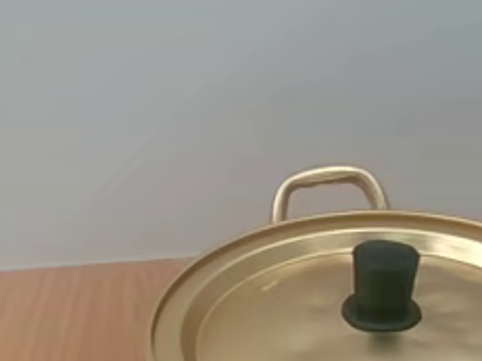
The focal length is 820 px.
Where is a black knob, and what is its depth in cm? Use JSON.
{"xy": [384, 282], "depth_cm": 27.8}
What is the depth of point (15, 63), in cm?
43.8
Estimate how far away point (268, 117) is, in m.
0.464
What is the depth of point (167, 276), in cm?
48.7
